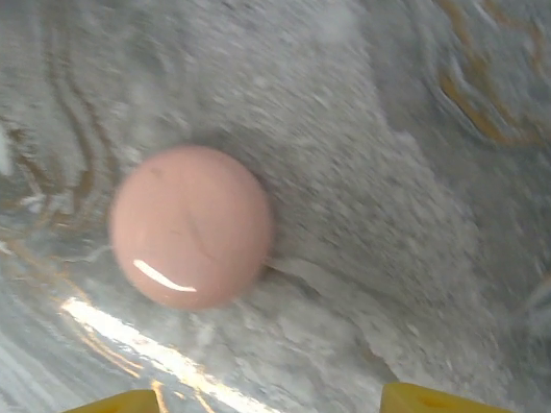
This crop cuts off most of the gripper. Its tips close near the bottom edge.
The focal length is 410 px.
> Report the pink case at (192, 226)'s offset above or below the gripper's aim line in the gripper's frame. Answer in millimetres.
Up 30 millimetres
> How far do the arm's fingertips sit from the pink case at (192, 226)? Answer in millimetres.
Approx. 51 millimetres
